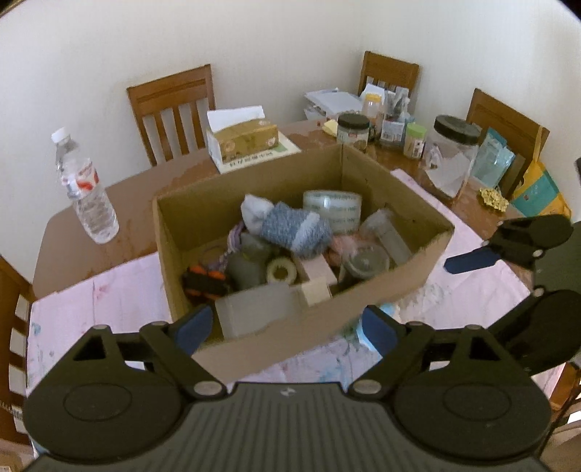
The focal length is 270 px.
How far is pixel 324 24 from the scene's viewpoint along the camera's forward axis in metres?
1.06

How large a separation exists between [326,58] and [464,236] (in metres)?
1.30

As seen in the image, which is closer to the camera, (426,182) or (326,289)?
(326,289)

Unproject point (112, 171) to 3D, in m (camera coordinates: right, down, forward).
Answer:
(-0.856, -0.354, 1.088)

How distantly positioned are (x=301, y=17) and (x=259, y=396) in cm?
150.2

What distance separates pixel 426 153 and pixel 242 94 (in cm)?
104.4

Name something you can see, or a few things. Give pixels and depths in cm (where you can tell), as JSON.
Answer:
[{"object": "clear tape roll", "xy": [332, 207]}, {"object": "table", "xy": [127, 203], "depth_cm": 49.3}, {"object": "water bottle", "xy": [85, 189]}, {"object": "open cardboard box", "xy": [399, 280], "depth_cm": 25.6}, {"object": "rolled blue-grey sock", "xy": [291, 229], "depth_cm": 30.0}, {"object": "small tape roll", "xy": [281, 271], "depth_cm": 35.2}]

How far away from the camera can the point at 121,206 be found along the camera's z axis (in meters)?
0.49

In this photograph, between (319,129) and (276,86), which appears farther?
(276,86)

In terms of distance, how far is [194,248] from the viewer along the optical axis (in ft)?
1.28

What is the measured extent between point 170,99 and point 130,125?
0.23 meters

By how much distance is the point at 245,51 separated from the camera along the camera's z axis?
102.8 centimetres

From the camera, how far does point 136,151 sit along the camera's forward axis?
1096 millimetres

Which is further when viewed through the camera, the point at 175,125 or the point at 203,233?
the point at 175,125

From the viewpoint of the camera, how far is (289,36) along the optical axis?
1.05m

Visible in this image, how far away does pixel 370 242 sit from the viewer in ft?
1.14

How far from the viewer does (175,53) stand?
888mm

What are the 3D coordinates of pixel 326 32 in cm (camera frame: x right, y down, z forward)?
(20.5, -112.4, 109.8)
